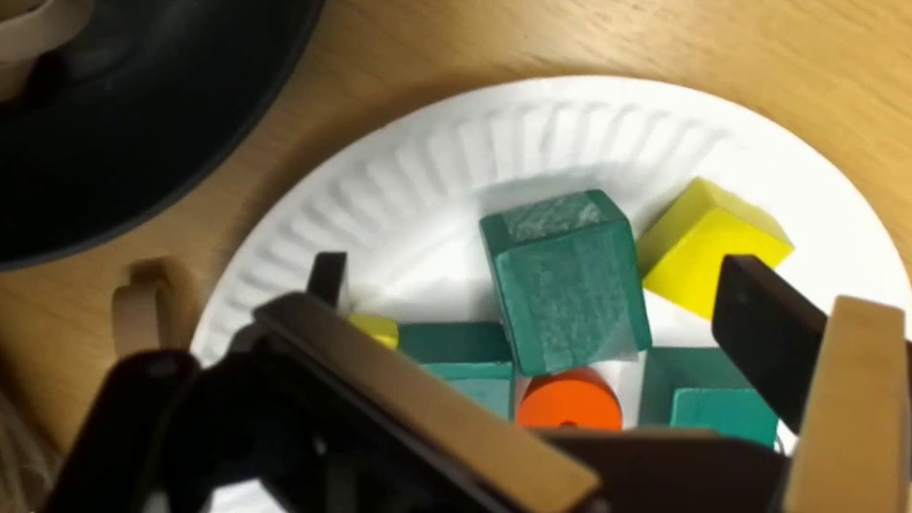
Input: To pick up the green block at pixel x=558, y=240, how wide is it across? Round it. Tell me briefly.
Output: Probably around 4 cm.
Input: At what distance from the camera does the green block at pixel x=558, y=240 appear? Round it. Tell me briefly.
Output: 18 cm, roughly.
